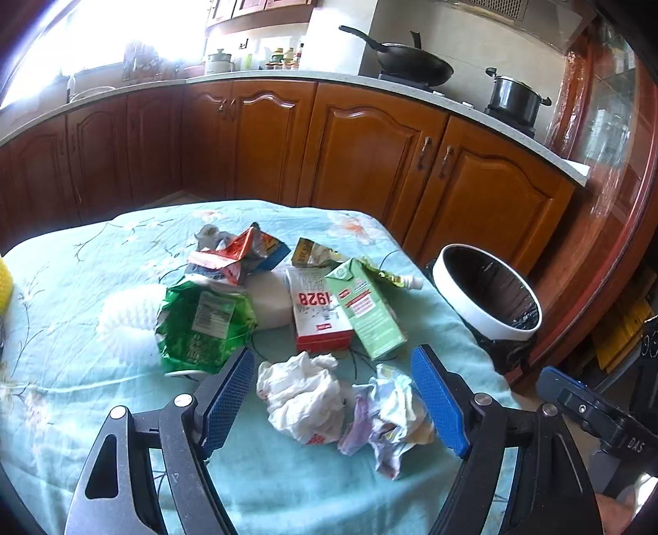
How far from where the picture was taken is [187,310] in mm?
181

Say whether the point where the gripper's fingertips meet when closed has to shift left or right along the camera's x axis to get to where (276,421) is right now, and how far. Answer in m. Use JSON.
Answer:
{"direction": "left", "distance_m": 0.039}

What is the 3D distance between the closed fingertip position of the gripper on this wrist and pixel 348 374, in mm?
112

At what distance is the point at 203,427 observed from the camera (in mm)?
63

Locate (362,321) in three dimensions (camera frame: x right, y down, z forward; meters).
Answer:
(0.025, 0.036, 0.221)

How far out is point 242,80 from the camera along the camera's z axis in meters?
0.82

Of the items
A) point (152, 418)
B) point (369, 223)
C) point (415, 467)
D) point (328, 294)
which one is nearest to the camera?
point (152, 418)

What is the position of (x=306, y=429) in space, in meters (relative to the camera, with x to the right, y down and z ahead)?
(-0.018, 0.101, 0.153)

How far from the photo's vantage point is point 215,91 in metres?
0.91

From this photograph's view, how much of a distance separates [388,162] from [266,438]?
0.82 metres

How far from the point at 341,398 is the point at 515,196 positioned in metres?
0.78

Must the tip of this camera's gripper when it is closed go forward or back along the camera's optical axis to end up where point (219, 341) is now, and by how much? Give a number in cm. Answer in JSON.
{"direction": "forward", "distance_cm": 5.7}

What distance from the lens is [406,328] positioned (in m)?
0.28

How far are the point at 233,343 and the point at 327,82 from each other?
892 mm

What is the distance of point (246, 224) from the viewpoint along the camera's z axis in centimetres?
38.9

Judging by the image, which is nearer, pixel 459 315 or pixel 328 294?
pixel 328 294

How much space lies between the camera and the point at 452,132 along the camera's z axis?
0.61 meters

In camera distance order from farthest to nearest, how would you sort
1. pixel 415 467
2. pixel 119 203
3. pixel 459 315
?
pixel 119 203, pixel 459 315, pixel 415 467

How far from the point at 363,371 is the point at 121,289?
304mm

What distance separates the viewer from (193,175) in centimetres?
127.4

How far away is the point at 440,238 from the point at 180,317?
0.82 m

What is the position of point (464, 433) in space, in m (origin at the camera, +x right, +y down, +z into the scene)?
(0.041, 0.048, 0.062)

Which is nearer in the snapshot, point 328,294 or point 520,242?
point 328,294

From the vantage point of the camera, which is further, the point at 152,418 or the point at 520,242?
the point at 520,242

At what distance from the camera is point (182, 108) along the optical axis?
1.04m

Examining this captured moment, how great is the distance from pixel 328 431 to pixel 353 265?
0.14 meters

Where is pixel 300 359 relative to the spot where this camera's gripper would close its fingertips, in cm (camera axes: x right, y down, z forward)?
(-2.3, 2.2, 4.6)
